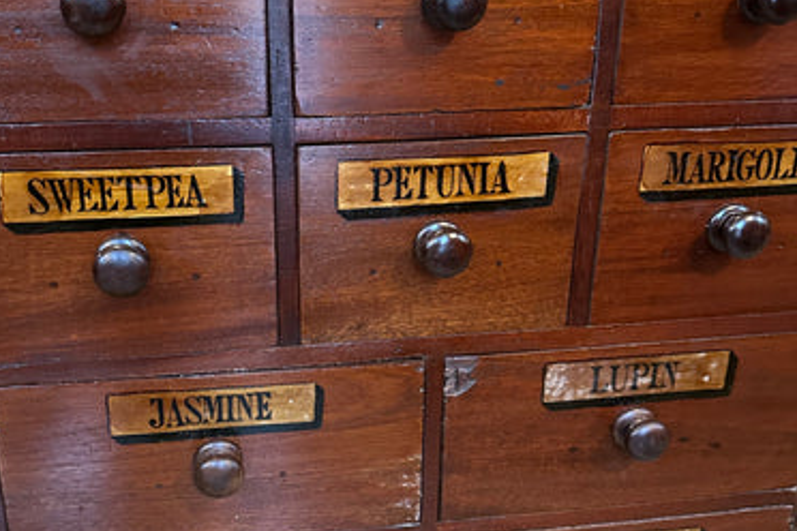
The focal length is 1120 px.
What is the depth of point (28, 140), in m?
0.730
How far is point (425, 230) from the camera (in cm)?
78.5
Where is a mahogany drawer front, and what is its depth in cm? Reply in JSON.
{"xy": [155, 482], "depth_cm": 82.6}
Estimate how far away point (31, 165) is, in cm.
73.3
